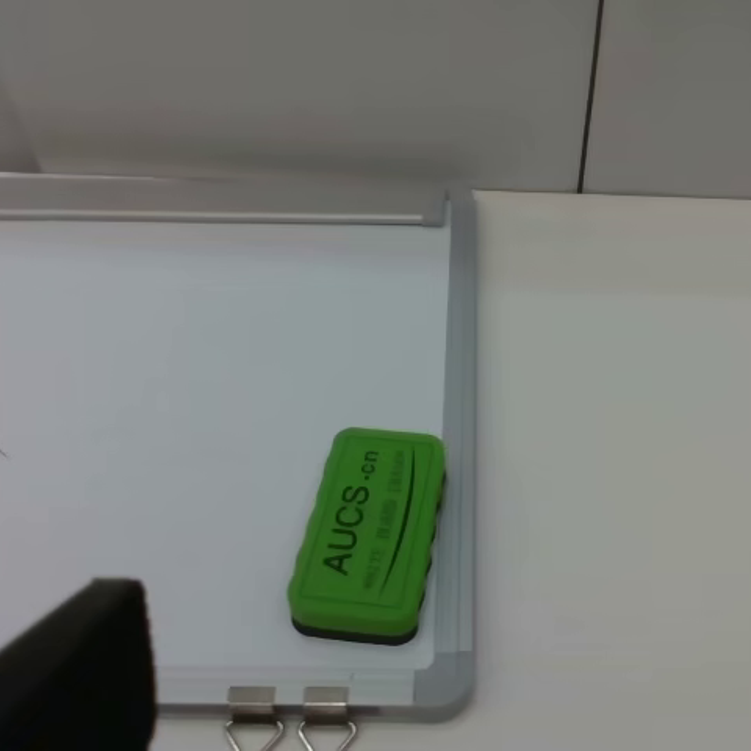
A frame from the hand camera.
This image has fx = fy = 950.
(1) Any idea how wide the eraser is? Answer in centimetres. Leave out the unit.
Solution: 5.8
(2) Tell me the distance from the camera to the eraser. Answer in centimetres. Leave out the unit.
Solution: 43.9
